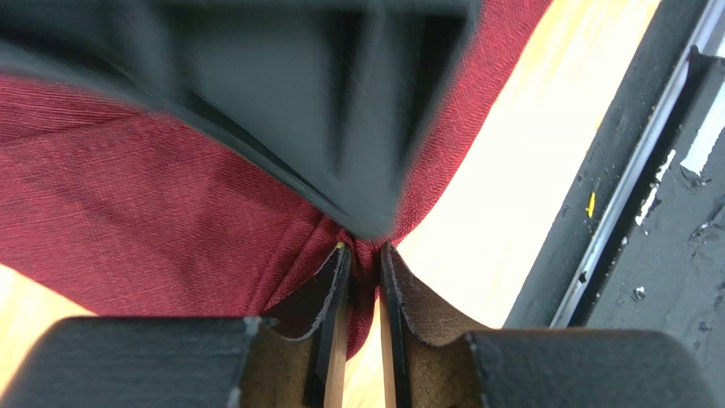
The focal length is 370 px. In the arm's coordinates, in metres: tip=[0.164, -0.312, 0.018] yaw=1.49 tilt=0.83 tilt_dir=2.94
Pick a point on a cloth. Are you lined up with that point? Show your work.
Cloth: at (152, 227)
Where the gripper would land if it went straight down: (365, 254)
Gap right in the picture ≈ -0.084 m
Gap up in the picture ≈ 0.010 m
Picture right, in the arm's axes = (cos(yaw), sin(yaw)) = (cos(1.49), sin(1.49)) = (0.081, 0.997)
Picture up, in the arm's axes = (-sin(yaw), cos(yaw)) = (-0.997, 0.081)
Move = gap right * picture right + gap up * picture up = -0.084 * (0.081, 0.997) + 0.010 * (-0.997, 0.081) = (-0.017, -0.083) m
New position = tip + move = (0.164, -0.312) + (-0.017, -0.083) = (0.147, -0.395) m
Distance to move = sqrt((-0.017)^2 + (-0.083)^2) = 0.085 m
Lined up (within 0.02 m)? 0.085 >= 0.02, so no
